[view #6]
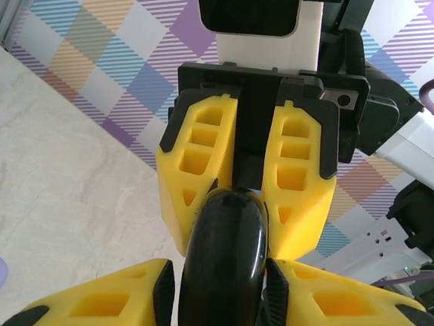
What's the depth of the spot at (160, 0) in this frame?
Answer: 62 cm
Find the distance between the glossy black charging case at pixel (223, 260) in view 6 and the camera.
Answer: 7 cm
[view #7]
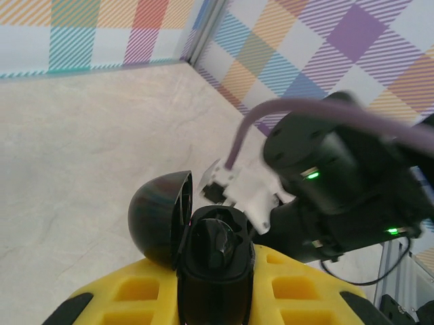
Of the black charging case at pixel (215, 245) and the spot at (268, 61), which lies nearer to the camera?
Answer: the black charging case at pixel (215, 245)
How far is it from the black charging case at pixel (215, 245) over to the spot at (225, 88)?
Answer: 80 cm
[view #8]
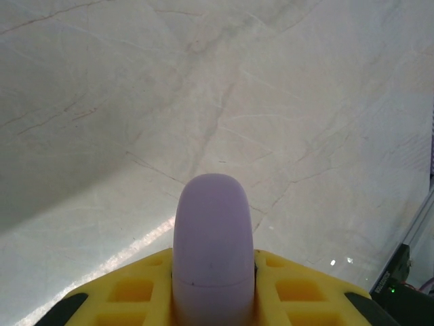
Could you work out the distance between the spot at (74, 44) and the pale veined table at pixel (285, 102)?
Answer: 14 cm
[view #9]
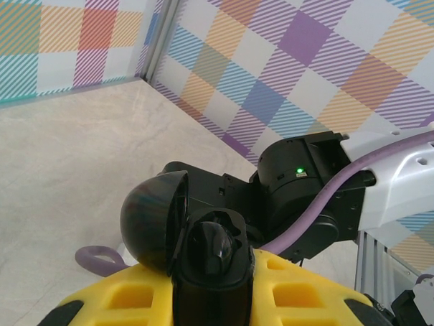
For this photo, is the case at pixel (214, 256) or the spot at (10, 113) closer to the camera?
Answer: the case at pixel (214, 256)
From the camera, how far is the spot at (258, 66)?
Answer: 71 cm
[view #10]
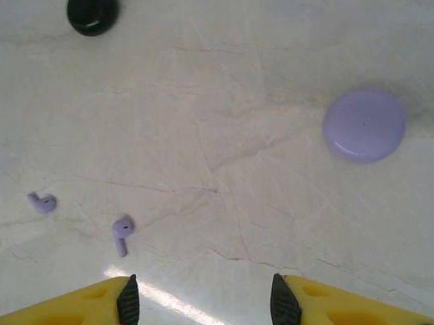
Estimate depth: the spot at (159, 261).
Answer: 27 cm
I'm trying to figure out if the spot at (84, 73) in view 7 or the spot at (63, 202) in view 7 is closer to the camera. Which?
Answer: the spot at (63, 202) in view 7
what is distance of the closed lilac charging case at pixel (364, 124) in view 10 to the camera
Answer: 21 cm
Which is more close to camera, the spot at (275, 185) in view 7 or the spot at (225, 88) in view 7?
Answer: the spot at (275, 185) in view 7
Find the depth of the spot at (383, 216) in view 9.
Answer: 20 cm
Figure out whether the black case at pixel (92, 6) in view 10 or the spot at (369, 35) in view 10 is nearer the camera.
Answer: the spot at (369, 35) in view 10
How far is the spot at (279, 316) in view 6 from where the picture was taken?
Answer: 8 cm
